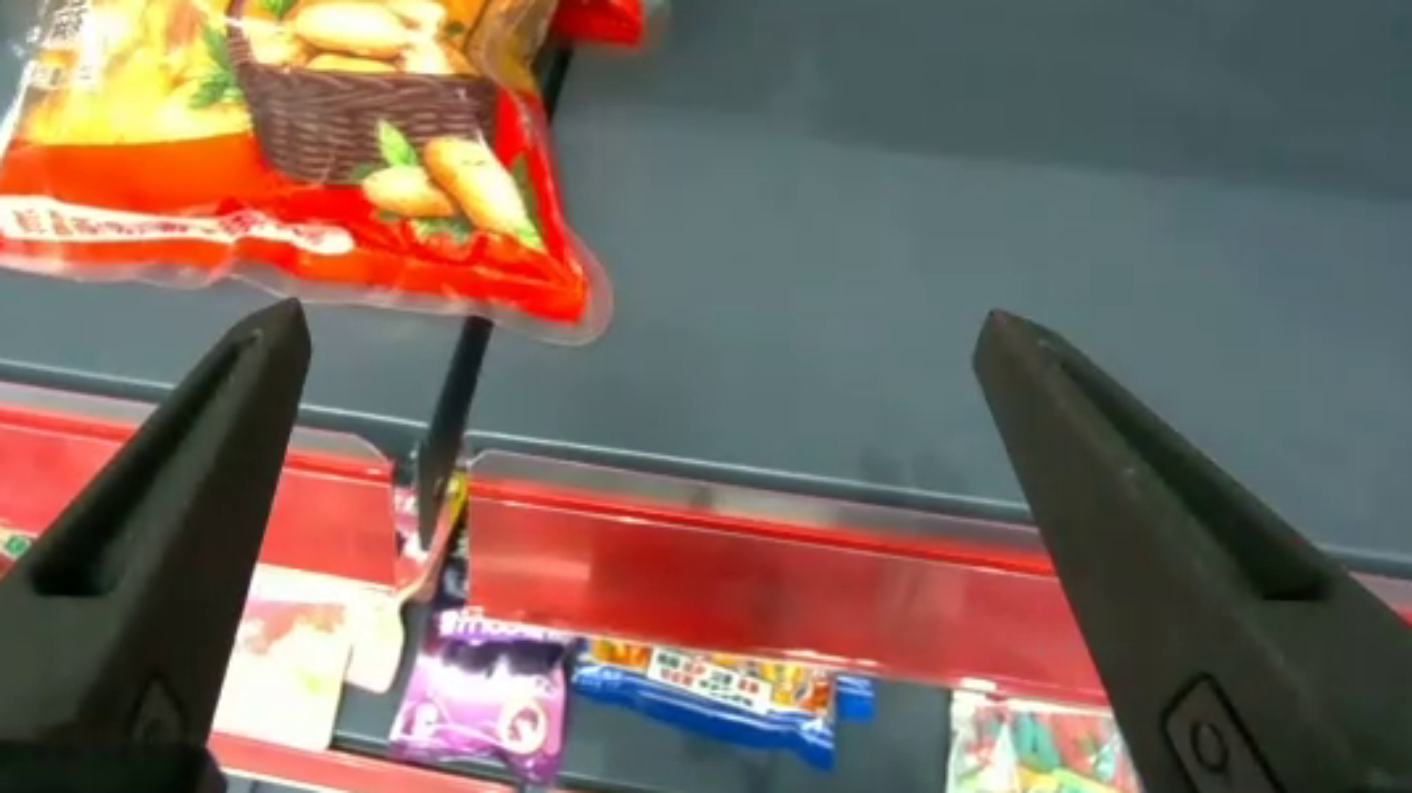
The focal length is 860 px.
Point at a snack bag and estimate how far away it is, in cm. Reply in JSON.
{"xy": [272, 125], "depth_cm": 20.6}
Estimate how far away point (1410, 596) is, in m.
0.18
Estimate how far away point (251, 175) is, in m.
0.21
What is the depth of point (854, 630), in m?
0.20
